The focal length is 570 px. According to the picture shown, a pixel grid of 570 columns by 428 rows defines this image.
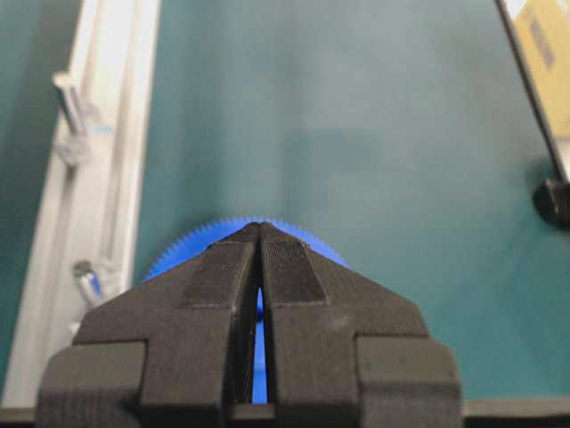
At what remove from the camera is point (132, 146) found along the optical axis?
0.415 m

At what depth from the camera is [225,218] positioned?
41.3 cm

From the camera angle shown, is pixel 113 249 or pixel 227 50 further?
pixel 227 50

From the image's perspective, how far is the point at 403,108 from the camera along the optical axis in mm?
489

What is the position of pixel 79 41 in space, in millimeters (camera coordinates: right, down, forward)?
(-160, -139, 465)

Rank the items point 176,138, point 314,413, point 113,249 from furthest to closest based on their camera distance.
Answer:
point 176,138
point 113,249
point 314,413

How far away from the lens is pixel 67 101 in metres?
0.373

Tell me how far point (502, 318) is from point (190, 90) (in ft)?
0.980

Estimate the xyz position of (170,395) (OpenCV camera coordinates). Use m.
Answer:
(-0.016, 0.028, 0.085)

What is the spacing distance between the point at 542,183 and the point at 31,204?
39.0cm

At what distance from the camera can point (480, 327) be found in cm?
39.7

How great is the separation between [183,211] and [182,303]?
315 mm

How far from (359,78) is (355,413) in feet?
1.481

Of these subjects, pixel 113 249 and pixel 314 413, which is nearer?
pixel 314 413

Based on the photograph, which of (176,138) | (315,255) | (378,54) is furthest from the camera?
(378,54)

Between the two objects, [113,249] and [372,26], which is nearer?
[113,249]

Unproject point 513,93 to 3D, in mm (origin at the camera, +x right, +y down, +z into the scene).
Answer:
(218, -107, 516)

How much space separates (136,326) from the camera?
0.092 metres

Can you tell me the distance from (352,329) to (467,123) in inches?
17.27

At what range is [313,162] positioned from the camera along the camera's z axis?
44.8cm

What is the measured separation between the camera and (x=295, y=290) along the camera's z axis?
10.5 cm

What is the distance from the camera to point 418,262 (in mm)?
416

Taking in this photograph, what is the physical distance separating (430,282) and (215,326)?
1.113 ft
